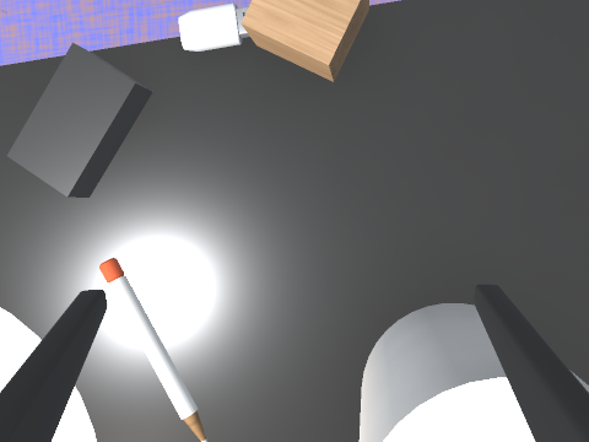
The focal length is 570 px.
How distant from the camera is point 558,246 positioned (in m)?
0.253

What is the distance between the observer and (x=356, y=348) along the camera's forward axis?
26.6cm

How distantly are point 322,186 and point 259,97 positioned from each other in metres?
0.051

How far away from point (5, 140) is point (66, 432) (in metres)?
0.145

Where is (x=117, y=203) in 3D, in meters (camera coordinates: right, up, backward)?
(-0.086, 0.009, -0.279)

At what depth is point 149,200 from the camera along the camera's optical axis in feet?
0.910

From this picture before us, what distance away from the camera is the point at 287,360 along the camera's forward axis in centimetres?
27.1

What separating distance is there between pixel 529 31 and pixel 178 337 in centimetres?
21.4

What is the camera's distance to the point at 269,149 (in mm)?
269

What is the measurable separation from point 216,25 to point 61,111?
0.263 feet

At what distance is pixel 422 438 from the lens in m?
0.260

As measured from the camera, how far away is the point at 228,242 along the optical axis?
0.273 m

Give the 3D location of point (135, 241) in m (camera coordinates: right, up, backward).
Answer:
(-0.077, -0.010, -0.279)

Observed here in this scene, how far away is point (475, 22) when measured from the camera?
0.255m
